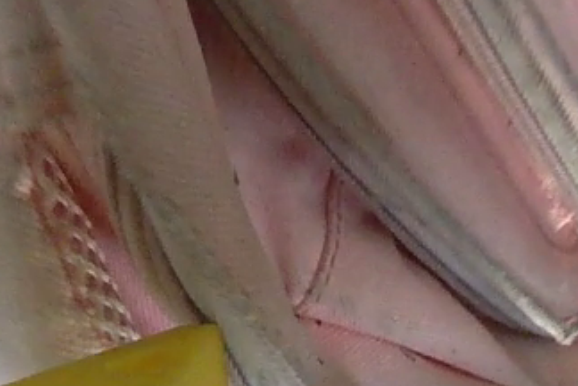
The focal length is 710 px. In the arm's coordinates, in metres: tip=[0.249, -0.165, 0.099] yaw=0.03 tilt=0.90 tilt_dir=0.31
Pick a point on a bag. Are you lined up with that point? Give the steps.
Bag: pixel (170, 72)
Where the gripper would land if lowered straight down: (316, 318)
Error right in the image ≈ -0.018 m
Error up in the image ≈ 0.039 m
Image right, in the arm's axes = (cos(yaw), sin(yaw)) = (cos(0.03), sin(0.03)) = (1.000, 0.030)
Image up, in the arm's axes = (-sin(yaw), cos(yaw)) = (-0.030, 1.000)
Move = error right × image right + error up × image up = -0.018 × (1.000, 0.030) + 0.039 × (-0.030, 1.000) = (-0.019, 0.038) m
New position = tip + move = (0.249, -0.165) + (-0.019, 0.038) = (0.230, -0.127) m
Length of the move = √((-0.019)² + 0.038²) = 0.042 m
Lined up (within 0.02 m)? 0.042 ≥ 0.02, so no
